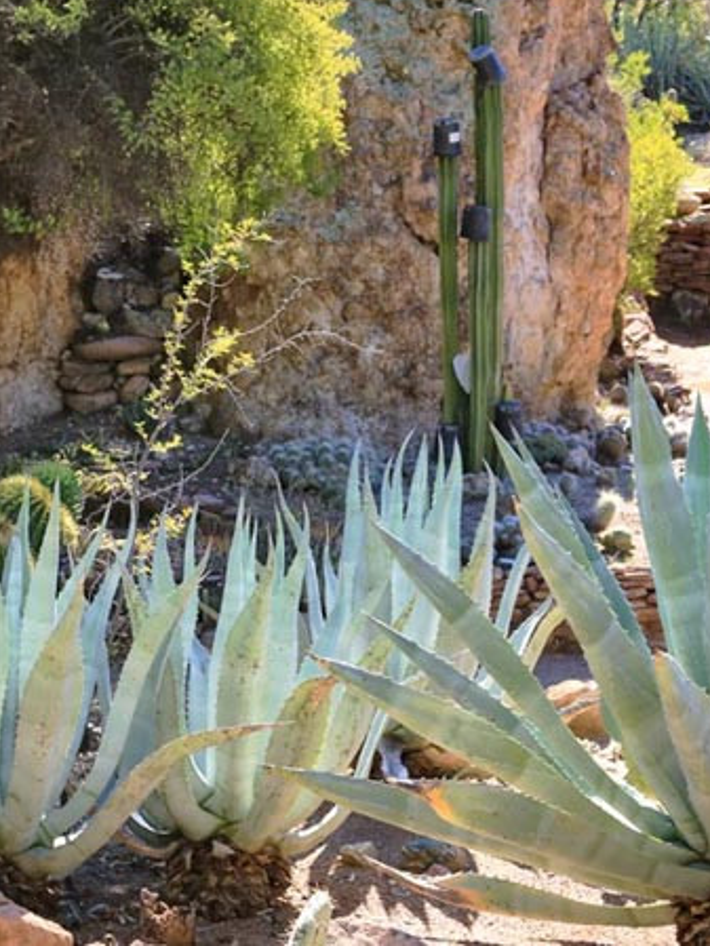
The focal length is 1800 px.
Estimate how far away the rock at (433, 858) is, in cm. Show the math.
Edge pixels: (400, 856), (475, 858)
Real size ≈ 16.8 cm
Size in pixels = √((475 - 400)² + (858 - 856)²) = 75 px
Distance = focal length × real size / size in pixels = 1800 × 16.8 / 75 = 403.2 cm
